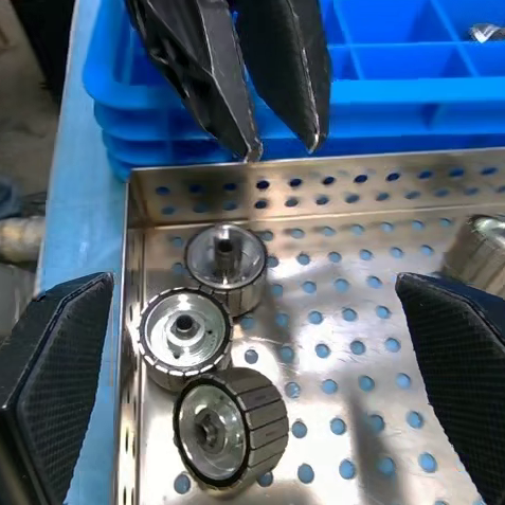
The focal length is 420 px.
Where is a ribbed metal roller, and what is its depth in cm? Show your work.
Location: (226, 258)
Edges: (197, 234), (263, 292)
Apparent size = √((263 - 197)² + (292 - 234)²) = 88 px
Physical size ≈ 3.7 cm
Depth = focal length · physical size / apparent size = 420 · 3.7 / 88 = 17.7 cm
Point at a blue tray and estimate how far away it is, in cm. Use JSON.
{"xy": [409, 96], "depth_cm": 16.5}
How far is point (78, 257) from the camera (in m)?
0.191
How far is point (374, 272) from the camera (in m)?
0.186
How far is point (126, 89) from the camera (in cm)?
16.5
